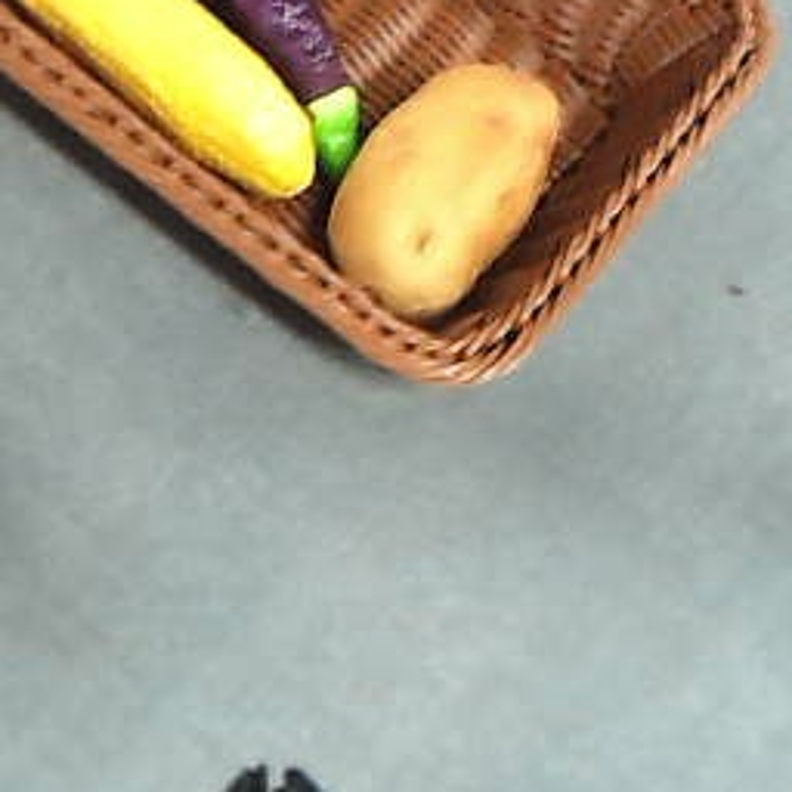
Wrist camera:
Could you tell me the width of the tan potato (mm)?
60
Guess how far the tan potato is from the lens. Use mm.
458
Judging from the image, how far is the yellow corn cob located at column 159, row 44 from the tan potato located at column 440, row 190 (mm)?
104
